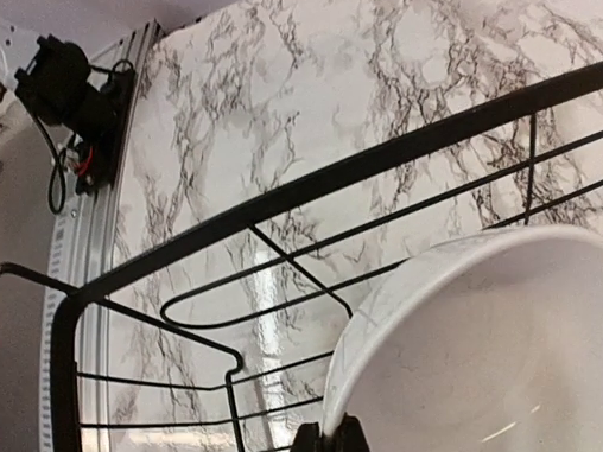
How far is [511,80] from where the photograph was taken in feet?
0.969

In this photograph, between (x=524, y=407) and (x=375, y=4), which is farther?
(x=375, y=4)

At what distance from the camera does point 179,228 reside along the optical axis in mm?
375

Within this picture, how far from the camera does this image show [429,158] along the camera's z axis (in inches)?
11.76

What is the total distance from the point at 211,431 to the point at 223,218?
0.211m

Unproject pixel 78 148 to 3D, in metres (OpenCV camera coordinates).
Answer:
(-0.291, -0.101, 0.474)

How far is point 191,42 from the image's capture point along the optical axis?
506 millimetres

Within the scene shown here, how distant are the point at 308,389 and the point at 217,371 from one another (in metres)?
0.077

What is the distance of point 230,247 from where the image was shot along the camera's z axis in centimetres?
34.1

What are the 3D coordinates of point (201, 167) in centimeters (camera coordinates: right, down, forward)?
(-9.9, -5.8, 39.5)

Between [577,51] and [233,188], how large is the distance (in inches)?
13.23

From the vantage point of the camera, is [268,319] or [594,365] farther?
[268,319]

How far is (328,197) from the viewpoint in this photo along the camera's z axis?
0.322 metres

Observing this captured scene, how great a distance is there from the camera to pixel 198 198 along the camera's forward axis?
0.379m

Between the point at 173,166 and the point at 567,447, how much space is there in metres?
0.405

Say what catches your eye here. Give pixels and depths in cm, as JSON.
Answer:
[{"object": "white bowl", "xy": [492, 376], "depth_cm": 13.3}]

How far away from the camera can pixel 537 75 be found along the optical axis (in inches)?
11.30

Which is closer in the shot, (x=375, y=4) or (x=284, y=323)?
(x=284, y=323)
